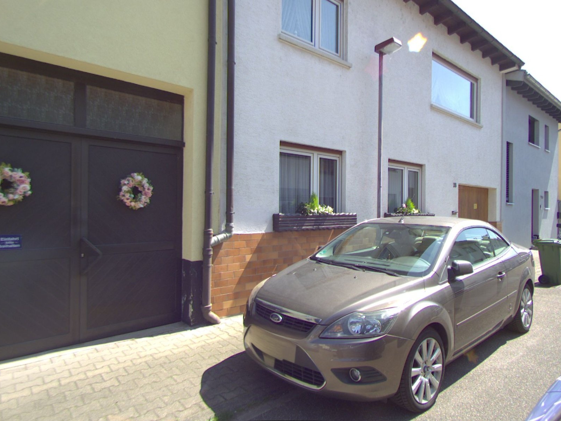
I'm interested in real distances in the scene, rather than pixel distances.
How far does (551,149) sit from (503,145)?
235 inches

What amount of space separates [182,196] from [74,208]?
4.16 ft

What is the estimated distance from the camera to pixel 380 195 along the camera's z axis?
676 cm

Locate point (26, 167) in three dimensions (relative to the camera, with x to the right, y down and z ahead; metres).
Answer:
(-2.64, -0.43, 3.67)

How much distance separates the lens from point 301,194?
6.31m

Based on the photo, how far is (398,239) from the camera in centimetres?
476

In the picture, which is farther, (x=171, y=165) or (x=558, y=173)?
(x=558, y=173)

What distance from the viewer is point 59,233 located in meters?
3.84

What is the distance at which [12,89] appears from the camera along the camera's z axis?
13.9 ft

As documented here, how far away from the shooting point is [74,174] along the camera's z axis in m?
3.93

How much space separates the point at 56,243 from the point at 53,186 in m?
0.58

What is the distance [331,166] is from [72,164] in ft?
14.4

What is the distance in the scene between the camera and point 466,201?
33.6ft

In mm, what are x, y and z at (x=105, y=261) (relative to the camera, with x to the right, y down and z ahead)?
(-2053, 578, 4141)

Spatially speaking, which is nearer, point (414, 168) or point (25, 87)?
point (25, 87)

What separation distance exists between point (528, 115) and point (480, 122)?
486 centimetres

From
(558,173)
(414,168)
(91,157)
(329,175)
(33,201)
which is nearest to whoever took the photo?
(33,201)

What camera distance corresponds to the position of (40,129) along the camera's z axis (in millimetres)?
3735

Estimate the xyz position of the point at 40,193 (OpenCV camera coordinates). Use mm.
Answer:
(-2528, -174, 3732)

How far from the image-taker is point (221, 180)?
481 centimetres

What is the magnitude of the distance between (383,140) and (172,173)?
4.48 metres

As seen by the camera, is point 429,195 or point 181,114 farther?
point 429,195

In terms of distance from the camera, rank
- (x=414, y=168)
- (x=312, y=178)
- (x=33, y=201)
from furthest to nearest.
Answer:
(x=414, y=168), (x=312, y=178), (x=33, y=201)
